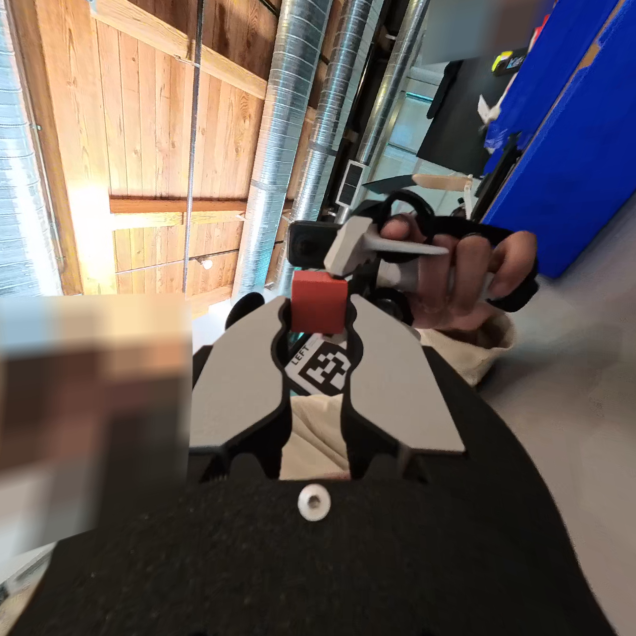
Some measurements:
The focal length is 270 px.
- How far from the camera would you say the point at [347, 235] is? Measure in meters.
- Maybe 0.139 meters.
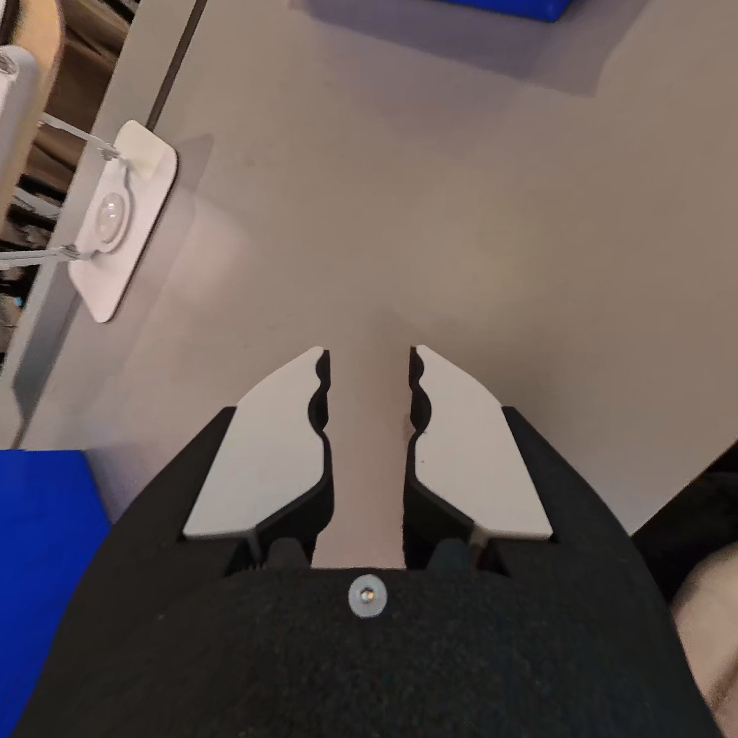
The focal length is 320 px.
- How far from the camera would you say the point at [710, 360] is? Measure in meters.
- Maybe 0.133 meters.
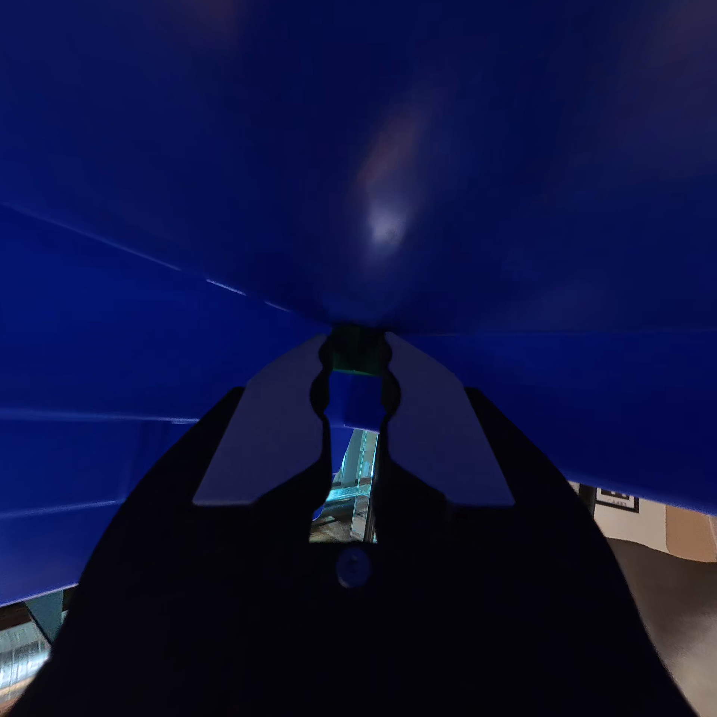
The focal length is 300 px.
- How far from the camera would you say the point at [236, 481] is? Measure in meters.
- Maybe 0.066 meters.
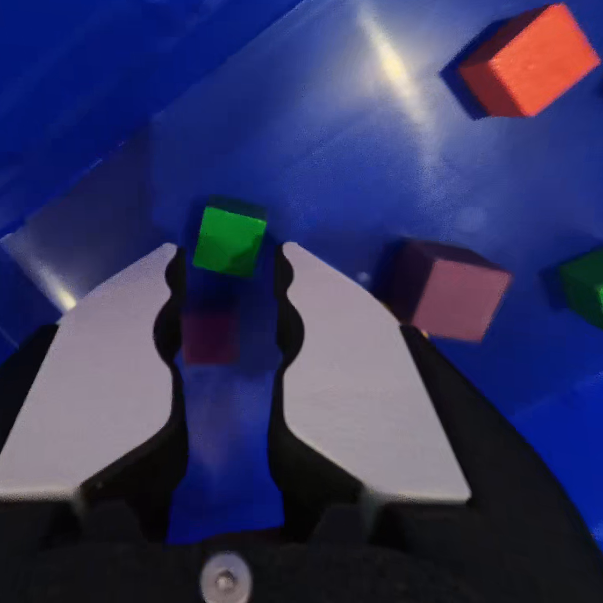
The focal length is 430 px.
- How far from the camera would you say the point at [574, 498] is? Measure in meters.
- Maybe 0.178 meters.
